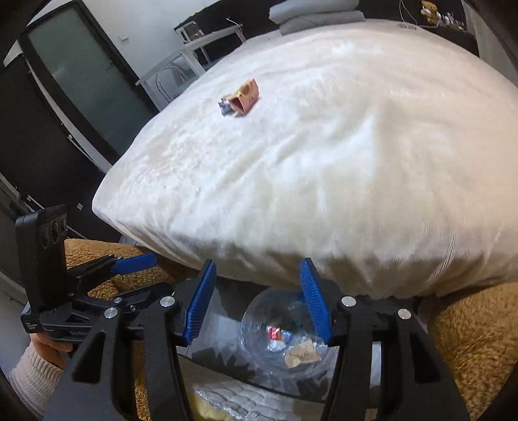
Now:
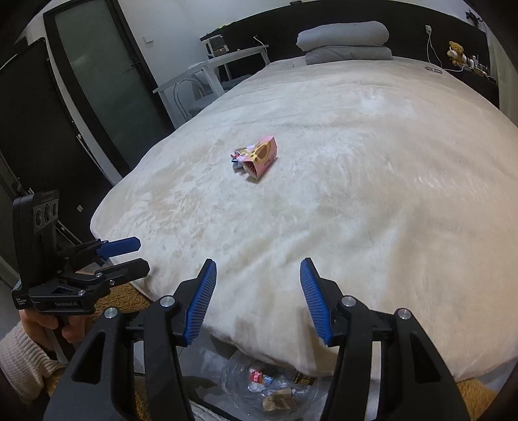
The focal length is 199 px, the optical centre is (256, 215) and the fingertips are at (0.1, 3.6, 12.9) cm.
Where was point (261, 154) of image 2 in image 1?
[244, 91]
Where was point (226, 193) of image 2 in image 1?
[218, 131]
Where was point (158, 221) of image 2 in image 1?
[157, 170]
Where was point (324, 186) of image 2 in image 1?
[303, 101]
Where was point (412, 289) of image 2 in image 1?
[401, 159]
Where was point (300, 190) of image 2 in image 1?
[283, 110]
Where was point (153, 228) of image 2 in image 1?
[153, 177]
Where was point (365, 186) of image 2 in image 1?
[337, 94]
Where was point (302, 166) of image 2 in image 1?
[282, 95]
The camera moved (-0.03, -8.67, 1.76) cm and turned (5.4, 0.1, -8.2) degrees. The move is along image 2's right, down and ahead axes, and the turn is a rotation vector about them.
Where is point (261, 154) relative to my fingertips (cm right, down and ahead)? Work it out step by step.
Same point in image 1: (244, 91)
Lens distortion: too large to triangulate
Depth by eye ≈ 27.9 cm
Right of the camera = (x − centre x) × depth ÷ focal length = (261 − 256) × 27.9 ÷ 199 = 0.7 cm
Down from the camera = (y − centre y) × depth ÷ focal length = (154 − 215) × 27.9 ÷ 199 = -8.6 cm
Offset = (right, down, depth) − fingertips = (0.7, -8.6, 27.9) − (0.1, 3.6, 12.9) = (0.6, -12.2, 15.0) cm
Between the fingers? no
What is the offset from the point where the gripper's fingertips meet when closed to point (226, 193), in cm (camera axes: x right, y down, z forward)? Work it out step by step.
Same point in image 1: (218, 131)
Lens distortion: too large to triangulate
Depth by eye ≈ 30.8 cm
Right of the camera = (x − centre x) × depth ÷ focal length = (226 − 256) × 30.8 ÷ 199 = -4.6 cm
Down from the camera = (y − centre y) × depth ÷ focal length = (193 − 215) × 30.8 ÷ 199 = -3.4 cm
Offset = (right, down, depth) − fingertips = (-4.6, -3.4, 30.8) − (0.1, 3.6, 12.9) = (-4.7, -7.0, 17.9) cm
Between the fingers? no
